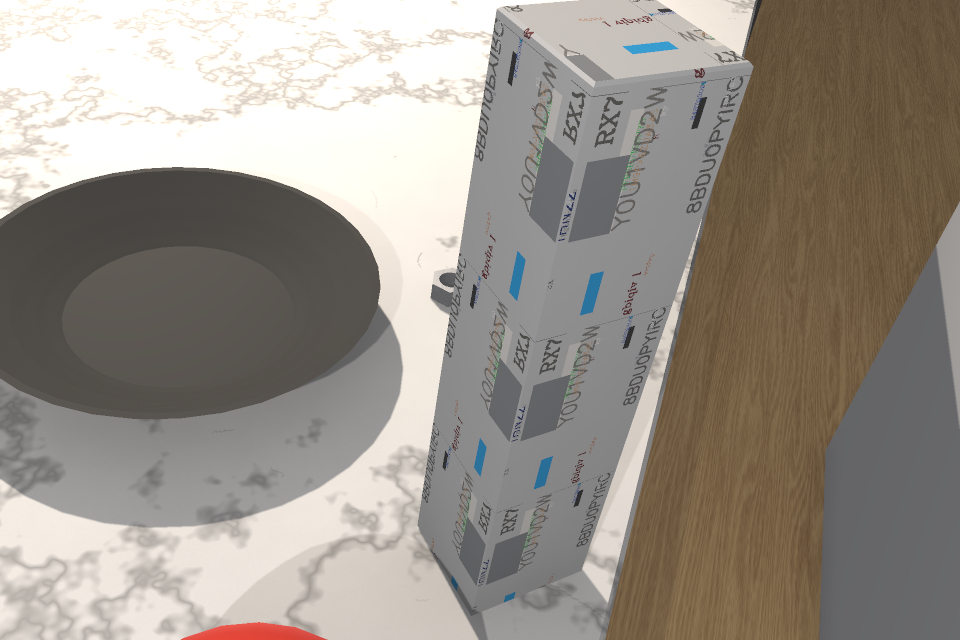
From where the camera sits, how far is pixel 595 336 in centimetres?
24.1

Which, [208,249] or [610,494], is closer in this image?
[610,494]

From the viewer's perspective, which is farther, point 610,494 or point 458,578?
point 610,494

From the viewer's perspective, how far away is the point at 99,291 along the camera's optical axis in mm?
392

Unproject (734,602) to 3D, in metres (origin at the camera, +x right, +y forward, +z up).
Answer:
(0.295, 1.109, -0.328)

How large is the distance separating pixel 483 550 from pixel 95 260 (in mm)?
224

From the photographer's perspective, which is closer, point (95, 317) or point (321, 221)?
point (95, 317)

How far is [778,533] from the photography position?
119.9 centimetres

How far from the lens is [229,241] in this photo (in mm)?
427

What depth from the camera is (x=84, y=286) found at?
0.39 m

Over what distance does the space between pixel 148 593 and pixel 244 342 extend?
115 millimetres

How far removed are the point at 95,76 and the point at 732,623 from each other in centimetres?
88.7

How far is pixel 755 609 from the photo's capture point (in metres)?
1.10

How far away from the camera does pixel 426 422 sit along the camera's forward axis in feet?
1.20

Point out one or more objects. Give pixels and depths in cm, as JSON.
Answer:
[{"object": "plate", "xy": [178, 292], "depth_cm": 39.9}]

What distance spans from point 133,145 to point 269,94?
9.2cm

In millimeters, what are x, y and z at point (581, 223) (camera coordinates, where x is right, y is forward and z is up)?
(22, 211, 21)

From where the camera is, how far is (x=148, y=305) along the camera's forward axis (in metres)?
0.39
